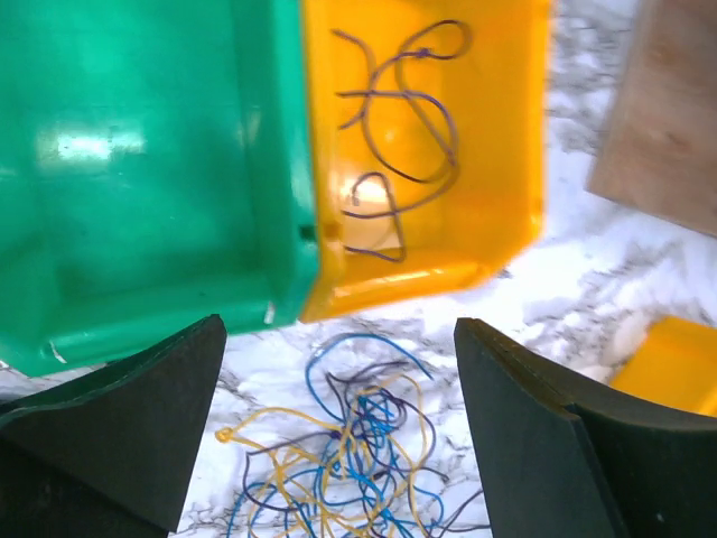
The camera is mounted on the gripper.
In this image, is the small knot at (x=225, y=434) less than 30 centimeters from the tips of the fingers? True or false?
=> true
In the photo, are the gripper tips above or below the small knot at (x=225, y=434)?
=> above
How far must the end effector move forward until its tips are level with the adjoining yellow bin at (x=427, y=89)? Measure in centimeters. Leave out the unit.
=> 17.2
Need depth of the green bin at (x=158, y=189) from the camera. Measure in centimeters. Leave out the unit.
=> 21.8
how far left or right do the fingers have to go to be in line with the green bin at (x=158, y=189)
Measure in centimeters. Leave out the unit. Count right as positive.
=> -9.5
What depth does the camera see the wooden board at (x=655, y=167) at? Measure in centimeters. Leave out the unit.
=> 34.8
